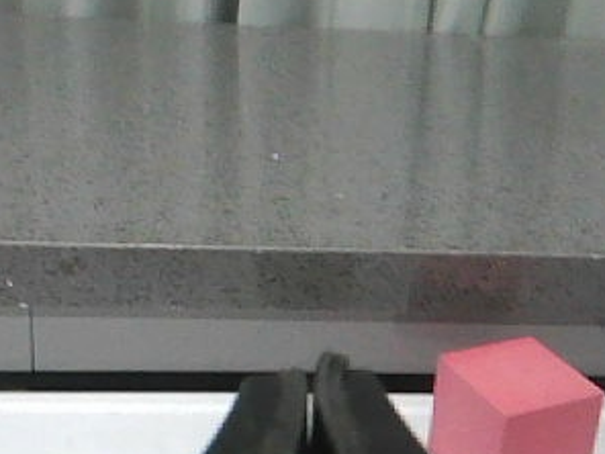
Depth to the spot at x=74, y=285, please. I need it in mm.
546 mm.

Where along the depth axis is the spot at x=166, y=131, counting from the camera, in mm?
717 mm.

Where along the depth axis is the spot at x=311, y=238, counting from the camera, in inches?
22.0 in.

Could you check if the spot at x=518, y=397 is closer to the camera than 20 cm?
Nope.

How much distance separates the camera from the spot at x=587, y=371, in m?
0.596 m.

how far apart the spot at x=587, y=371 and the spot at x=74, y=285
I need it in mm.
300 mm.

